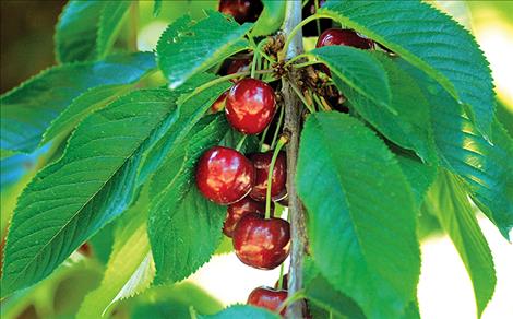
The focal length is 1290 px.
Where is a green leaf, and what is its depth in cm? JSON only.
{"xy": [186, 207], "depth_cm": 54.2}
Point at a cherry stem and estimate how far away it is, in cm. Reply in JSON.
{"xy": [222, 80], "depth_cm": 55.0}
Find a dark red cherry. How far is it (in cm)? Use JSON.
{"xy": [224, 175], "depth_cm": 52.0}
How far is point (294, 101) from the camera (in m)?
0.552
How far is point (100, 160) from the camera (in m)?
0.542
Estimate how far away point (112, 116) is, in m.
0.543
